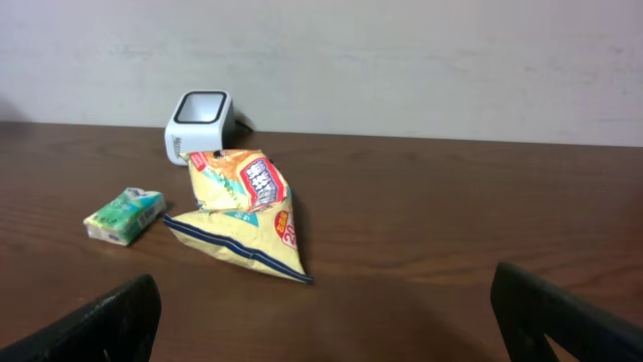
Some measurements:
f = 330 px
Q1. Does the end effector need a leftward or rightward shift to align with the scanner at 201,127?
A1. Left.

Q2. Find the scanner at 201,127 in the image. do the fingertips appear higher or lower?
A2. Lower.

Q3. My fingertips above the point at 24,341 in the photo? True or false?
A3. True.

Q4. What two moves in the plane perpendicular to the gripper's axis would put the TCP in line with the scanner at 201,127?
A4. 0.176 m to the left, 0.058 m down.

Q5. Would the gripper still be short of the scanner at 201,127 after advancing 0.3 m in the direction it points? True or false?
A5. True.

